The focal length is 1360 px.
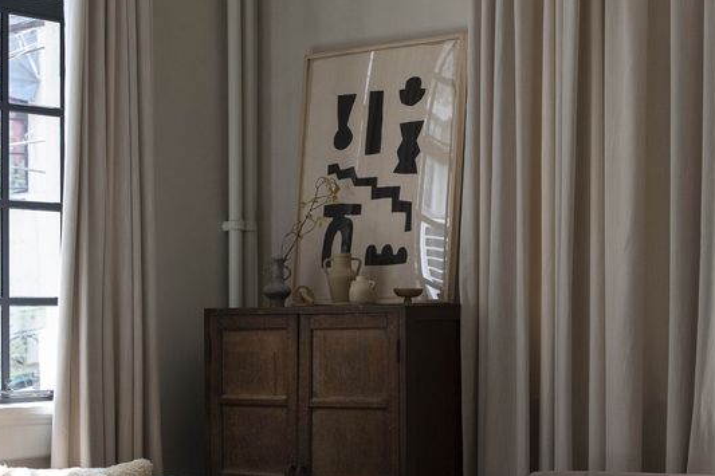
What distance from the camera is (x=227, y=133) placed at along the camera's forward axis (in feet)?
18.7

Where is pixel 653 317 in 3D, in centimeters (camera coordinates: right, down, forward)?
(98, 26, 452)

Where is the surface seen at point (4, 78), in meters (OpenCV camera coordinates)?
(-1.30, -0.59, 5.04)

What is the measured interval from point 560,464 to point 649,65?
4.49 feet

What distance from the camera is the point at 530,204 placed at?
475 centimetres

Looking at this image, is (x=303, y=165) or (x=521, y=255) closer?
(x=521, y=255)

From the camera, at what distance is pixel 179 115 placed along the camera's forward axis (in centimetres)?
554

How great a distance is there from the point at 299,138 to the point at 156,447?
140 cm

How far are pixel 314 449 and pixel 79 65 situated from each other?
1628 mm

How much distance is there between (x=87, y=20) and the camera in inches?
197

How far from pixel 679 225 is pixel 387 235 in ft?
4.06

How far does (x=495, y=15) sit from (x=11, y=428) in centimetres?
226

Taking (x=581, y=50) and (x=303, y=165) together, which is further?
(x=303, y=165)

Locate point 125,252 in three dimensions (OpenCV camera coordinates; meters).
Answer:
(-0.86, 0.06, 5.03)

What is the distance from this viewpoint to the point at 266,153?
5714 mm

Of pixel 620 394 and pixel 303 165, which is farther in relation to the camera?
pixel 303 165

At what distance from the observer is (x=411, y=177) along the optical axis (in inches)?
203

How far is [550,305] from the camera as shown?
463 cm

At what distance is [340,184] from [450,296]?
728 millimetres

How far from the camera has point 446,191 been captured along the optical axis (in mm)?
5040

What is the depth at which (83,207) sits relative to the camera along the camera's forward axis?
493 cm
